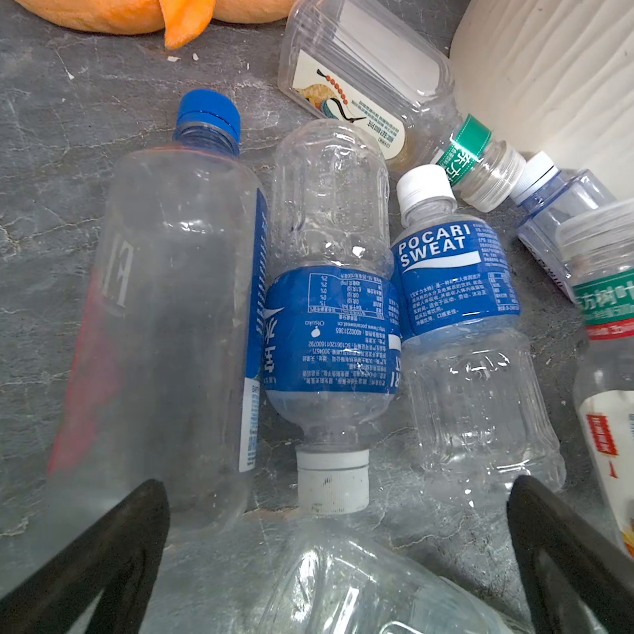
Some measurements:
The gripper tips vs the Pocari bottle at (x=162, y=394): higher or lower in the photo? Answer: lower
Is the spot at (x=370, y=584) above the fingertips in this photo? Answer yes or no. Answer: no
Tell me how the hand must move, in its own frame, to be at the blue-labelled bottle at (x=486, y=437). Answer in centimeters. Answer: right: 6.3 cm, down: 2.9 cm and forward: 4.9 cm
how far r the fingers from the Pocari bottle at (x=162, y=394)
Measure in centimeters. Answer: 6.7 cm
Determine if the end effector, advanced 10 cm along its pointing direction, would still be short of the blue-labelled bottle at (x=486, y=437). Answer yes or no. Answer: no
